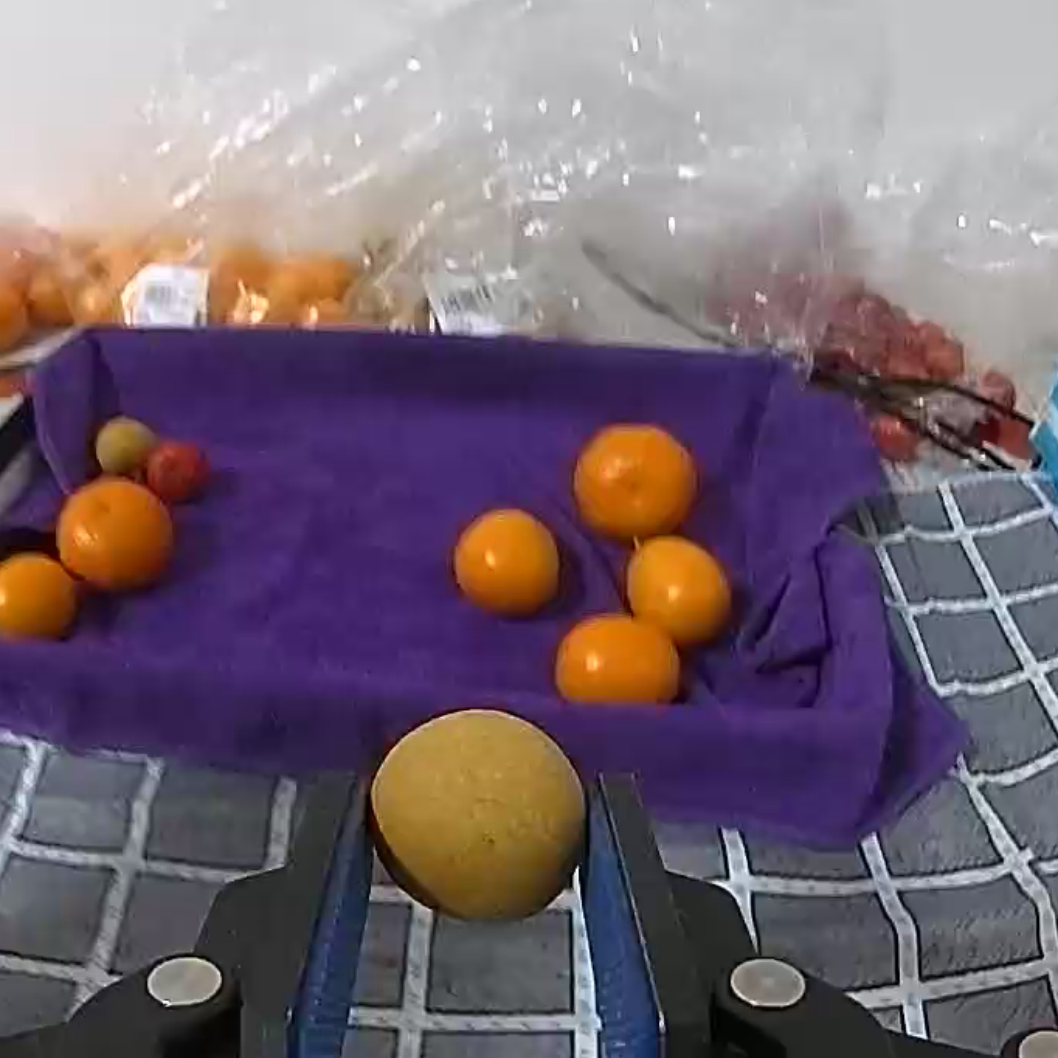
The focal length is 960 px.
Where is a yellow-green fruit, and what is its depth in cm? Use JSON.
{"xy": [478, 809], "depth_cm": 10.6}
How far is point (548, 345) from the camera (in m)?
0.399
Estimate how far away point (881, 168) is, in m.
0.460
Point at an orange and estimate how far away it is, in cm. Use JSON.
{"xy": [504, 557], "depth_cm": 30.5}
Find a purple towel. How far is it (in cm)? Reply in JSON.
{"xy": [306, 627], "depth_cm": 31.4}
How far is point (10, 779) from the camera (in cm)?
26.5
